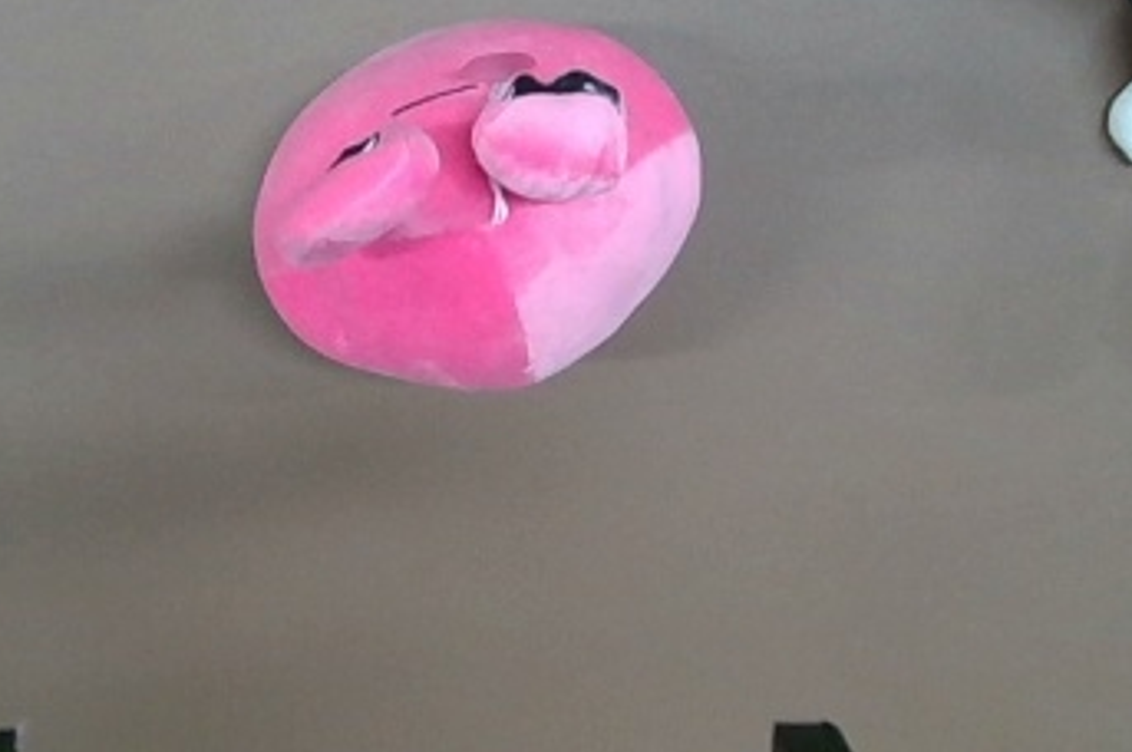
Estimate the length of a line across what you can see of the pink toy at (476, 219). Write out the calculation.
Actual size ≈ 14.4 cm
Endpoints: (476, 24), (476, 387)
Apparent size = 387 − 24 = 363 px
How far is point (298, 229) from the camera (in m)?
0.42
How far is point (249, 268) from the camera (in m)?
0.62
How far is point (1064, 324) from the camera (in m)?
0.61
